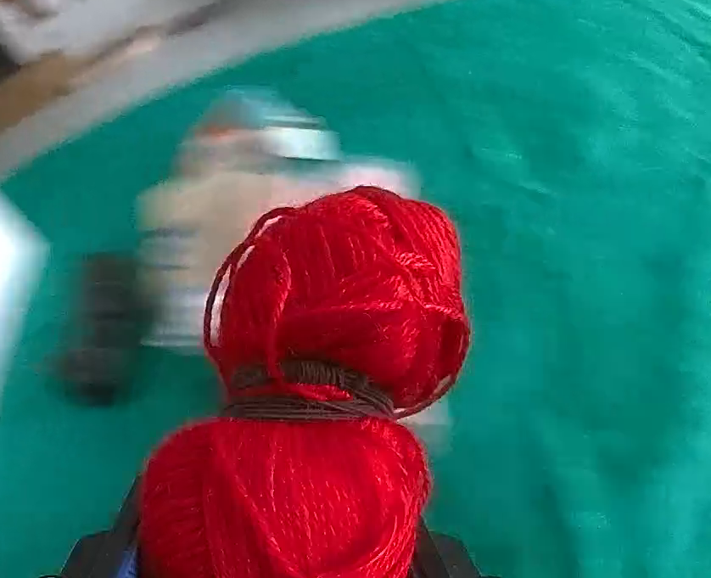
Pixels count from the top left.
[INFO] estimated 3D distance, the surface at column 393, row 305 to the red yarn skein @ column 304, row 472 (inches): 1.4
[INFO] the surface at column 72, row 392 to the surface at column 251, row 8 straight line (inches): 96.0
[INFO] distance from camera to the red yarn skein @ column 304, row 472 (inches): 3.4
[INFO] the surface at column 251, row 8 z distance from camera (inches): 88.4
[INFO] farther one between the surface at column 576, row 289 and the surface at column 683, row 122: surface at column 683, row 122
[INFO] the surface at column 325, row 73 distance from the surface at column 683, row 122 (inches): 12.7
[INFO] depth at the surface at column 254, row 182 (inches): 12.8
